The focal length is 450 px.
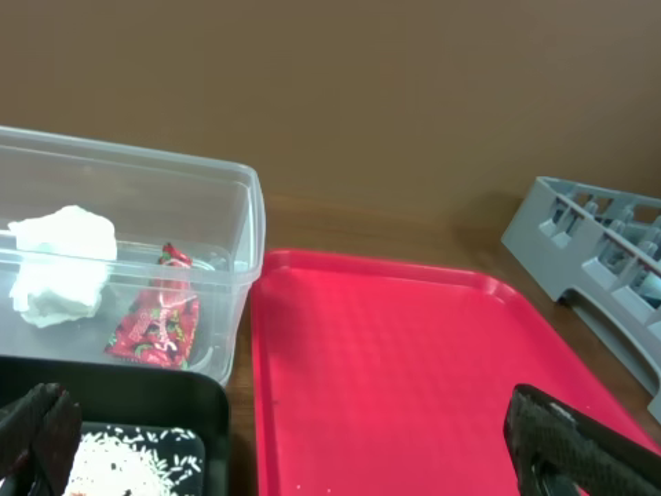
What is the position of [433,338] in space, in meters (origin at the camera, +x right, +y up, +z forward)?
(0.094, -0.083, 0.422)

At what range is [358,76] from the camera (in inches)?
22.24

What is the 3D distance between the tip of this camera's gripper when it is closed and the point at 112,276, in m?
0.214

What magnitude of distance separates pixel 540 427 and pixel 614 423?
1.160 ft

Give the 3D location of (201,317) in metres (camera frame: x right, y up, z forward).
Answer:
(-0.096, -0.052, 0.325)

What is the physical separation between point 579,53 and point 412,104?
0.223 metres

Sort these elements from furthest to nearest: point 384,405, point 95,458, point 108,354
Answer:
point 384,405 → point 108,354 → point 95,458

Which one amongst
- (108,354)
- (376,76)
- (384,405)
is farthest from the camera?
(376,76)

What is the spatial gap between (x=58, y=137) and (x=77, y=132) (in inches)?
8.02

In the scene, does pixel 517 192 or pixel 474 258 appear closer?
pixel 474 258

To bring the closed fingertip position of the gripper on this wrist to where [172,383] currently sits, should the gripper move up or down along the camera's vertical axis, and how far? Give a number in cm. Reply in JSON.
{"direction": "down", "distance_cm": 4.6}

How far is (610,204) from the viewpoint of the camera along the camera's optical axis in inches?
26.24

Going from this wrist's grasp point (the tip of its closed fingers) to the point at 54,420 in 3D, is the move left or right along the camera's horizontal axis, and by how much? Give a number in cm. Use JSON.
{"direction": "left", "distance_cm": 4.5}

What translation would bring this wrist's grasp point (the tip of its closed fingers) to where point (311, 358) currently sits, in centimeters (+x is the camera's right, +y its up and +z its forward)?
(-0.7, -5.5, 26.3)

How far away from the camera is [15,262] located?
0.235 m

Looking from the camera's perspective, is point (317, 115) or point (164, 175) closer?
point (164, 175)

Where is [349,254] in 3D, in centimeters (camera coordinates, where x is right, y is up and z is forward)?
(2.0, -0.7, 52.7)

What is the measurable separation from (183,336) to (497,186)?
53.2cm

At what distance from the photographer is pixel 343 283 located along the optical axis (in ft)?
1.521

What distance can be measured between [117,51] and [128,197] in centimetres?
22.2

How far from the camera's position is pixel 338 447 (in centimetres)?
29.3

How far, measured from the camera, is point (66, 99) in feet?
1.681

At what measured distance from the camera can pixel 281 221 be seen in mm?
559

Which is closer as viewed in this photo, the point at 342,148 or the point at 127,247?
the point at 127,247

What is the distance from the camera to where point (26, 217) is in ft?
1.256

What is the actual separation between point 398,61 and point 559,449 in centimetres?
55.5

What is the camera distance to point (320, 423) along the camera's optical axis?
305 millimetres
